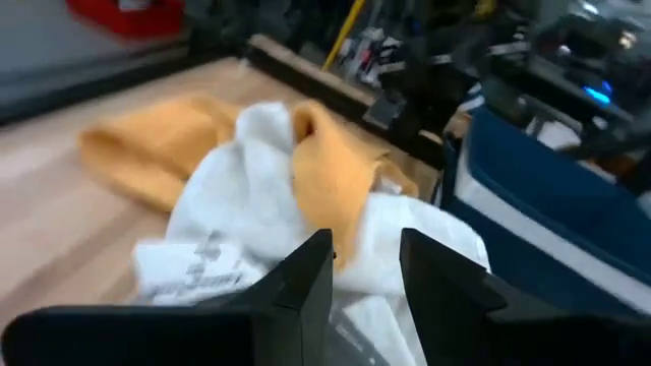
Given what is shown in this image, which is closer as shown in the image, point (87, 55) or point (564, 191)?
point (564, 191)

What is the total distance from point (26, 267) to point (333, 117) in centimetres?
48.5

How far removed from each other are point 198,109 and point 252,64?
0.882ft

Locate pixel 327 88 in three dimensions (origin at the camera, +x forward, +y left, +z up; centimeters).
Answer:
(63.7, 0.2, 19.0)

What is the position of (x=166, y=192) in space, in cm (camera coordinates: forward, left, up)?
(31.6, 15.6, -0.6)

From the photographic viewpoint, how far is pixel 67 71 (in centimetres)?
160.2

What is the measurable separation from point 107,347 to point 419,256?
0.069m

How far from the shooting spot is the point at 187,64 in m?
0.539

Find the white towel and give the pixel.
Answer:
[234, 224]

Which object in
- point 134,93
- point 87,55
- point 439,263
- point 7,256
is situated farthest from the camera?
point 87,55

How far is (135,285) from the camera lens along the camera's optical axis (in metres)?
0.246

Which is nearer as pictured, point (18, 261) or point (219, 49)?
point (18, 261)

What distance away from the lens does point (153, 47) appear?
2173 millimetres

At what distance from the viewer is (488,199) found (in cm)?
33.1

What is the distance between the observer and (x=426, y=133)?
1.956 feet

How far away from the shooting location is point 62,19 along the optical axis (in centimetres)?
194.8

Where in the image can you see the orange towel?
[326,174]

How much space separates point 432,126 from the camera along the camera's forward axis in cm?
57.8

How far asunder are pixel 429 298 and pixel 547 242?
313mm
